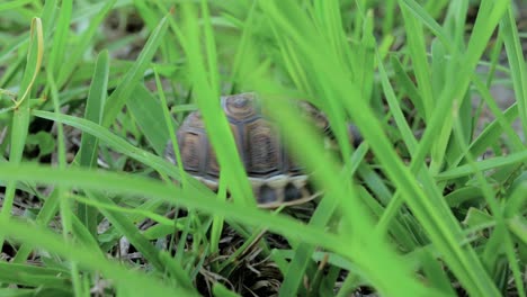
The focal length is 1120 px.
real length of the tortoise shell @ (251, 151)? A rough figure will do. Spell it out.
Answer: six centimetres
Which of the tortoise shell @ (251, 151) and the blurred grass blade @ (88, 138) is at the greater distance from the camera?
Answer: the tortoise shell
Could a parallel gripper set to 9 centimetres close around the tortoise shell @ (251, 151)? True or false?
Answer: true
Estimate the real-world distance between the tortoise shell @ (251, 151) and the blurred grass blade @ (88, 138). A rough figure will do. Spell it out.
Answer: nine centimetres
